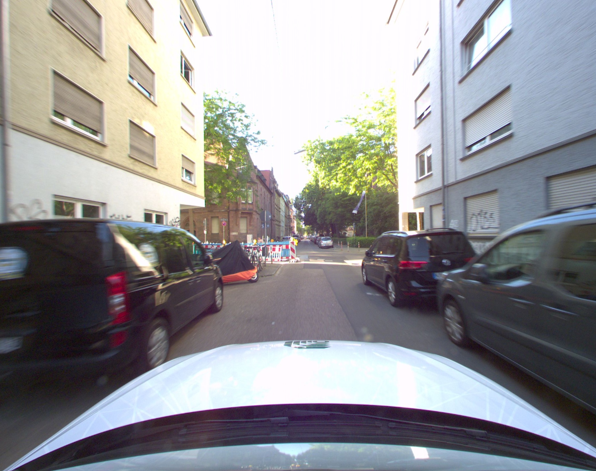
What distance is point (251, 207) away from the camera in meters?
33.7

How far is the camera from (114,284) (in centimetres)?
271

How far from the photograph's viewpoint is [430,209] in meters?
12.5

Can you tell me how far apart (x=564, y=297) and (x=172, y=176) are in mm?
14233

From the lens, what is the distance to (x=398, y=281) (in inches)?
220

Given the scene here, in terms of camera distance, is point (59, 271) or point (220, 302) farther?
point (220, 302)

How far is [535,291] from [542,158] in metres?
5.97

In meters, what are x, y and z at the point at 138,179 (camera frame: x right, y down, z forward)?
(-6.09, -2.09, 10.66)

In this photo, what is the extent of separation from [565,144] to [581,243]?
18.4 ft

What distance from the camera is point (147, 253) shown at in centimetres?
321

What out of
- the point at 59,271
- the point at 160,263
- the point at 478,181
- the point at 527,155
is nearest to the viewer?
the point at 59,271

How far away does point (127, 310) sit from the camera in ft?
9.01

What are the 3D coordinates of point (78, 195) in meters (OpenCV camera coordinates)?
(-6.18, -1.10, 7.90)

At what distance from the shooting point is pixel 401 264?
5.53m

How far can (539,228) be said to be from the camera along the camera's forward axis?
2.48 meters

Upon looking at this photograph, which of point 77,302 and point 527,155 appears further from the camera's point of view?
point 527,155

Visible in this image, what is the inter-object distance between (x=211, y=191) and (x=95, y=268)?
27070 millimetres

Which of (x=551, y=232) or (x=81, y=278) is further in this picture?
(x=81, y=278)

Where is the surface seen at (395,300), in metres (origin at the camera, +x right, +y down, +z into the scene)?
(2.08, 1.36, 5.83)

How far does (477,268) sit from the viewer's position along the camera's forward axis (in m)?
3.13

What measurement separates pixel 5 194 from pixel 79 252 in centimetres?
538

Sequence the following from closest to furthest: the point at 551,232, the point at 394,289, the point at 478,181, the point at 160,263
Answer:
the point at 551,232, the point at 160,263, the point at 394,289, the point at 478,181

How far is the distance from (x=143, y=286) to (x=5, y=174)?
229 inches
